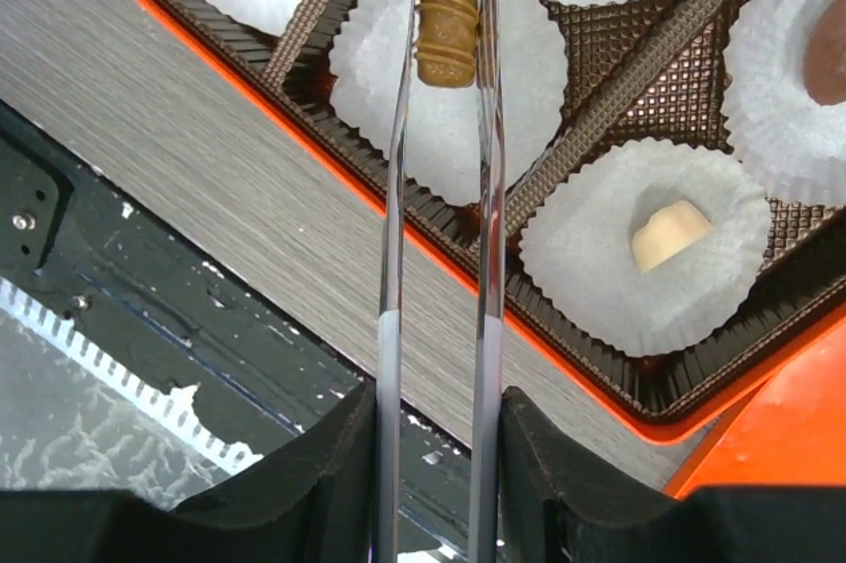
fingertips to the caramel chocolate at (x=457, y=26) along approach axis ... 3.7 in.
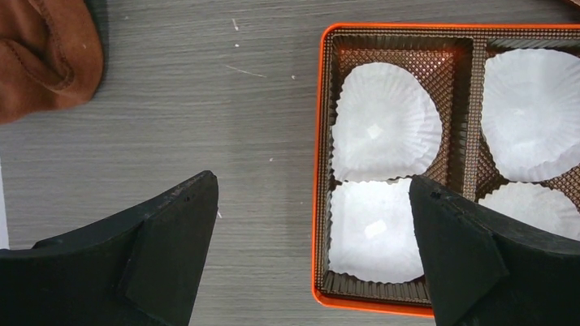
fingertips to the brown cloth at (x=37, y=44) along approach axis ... 6.9 in.
